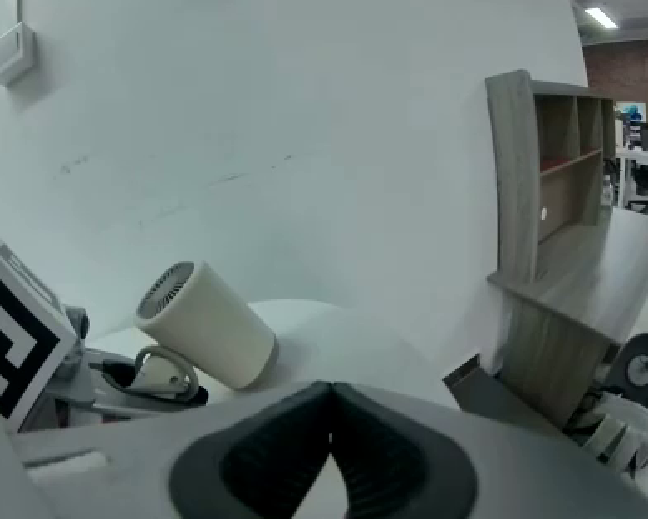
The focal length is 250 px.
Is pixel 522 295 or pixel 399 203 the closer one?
pixel 399 203

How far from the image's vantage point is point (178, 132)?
378 mm

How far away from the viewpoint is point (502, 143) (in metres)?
0.587

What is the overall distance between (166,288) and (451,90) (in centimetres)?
71.4

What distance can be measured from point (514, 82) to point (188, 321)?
82.6 cm

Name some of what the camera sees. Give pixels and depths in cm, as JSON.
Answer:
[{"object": "wooden cabinet", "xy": [557, 223], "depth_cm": 86.2}, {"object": "cream hair dryer", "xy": [208, 320], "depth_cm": 16.2}]

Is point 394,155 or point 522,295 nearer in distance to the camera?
point 394,155

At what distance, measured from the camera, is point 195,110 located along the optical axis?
0.375 metres

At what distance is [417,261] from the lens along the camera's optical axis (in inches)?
25.10

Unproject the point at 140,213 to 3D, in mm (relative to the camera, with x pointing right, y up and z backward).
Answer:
(-333, 82, -396)

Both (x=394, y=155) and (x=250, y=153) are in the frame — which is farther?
(x=394, y=155)

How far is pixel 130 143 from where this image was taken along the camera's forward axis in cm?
35.4

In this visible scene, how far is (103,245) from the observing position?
38.7 cm

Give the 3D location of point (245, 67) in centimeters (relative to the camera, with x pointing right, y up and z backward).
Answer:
(-14.4, 34.4, -37.6)

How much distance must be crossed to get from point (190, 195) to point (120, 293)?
245 mm

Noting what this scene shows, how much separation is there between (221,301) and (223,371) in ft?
0.190

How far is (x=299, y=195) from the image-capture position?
19.10 inches

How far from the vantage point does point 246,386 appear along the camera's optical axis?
0.197 meters
